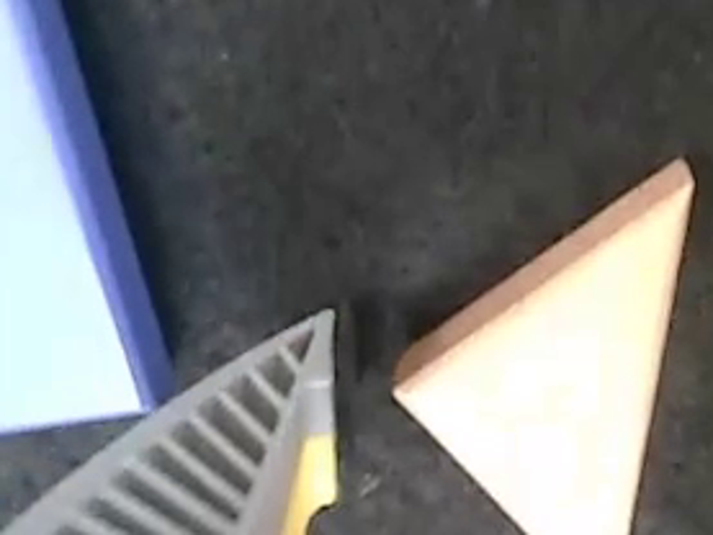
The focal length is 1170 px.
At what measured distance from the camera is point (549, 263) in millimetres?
108

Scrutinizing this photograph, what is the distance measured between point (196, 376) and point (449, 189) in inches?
1.30

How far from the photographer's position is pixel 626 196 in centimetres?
10.6

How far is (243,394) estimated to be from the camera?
11.0 centimetres

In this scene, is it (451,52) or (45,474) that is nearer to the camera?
(451,52)

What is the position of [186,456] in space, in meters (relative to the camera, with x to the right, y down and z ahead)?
(-0.015, 0.016, 0.103)

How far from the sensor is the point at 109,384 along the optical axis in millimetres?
116

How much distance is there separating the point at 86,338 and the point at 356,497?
33 mm

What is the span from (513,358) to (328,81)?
0.031 m

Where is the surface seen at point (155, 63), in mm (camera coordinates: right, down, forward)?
(-18, -18, 105)

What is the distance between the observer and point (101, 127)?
10.9 centimetres

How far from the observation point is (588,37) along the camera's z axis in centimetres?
10.0

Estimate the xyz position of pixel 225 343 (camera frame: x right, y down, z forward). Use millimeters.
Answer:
(-13, 7, 118)

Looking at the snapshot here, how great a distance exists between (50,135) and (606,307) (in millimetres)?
53

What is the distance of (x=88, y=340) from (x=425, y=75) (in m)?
0.041

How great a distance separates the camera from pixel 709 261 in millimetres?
108

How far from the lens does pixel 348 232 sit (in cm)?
11.1

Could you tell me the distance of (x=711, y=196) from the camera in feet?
0.344

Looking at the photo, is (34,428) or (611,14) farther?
(34,428)
